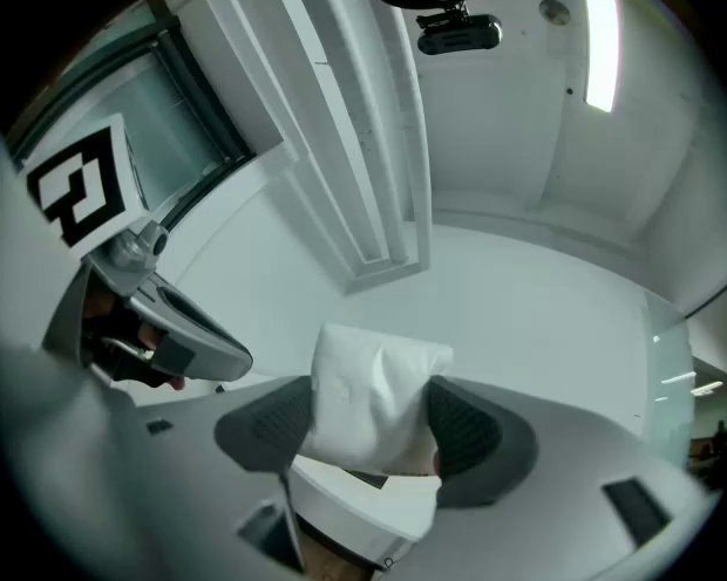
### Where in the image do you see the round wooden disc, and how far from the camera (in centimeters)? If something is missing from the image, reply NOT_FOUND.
NOT_FOUND

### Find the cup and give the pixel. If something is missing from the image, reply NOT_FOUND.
NOT_FOUND

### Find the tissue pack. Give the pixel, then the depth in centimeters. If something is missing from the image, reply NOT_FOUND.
x=368, y=396, 9 centimetres

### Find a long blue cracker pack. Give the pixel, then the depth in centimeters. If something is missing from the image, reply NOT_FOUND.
NOT_FOUND

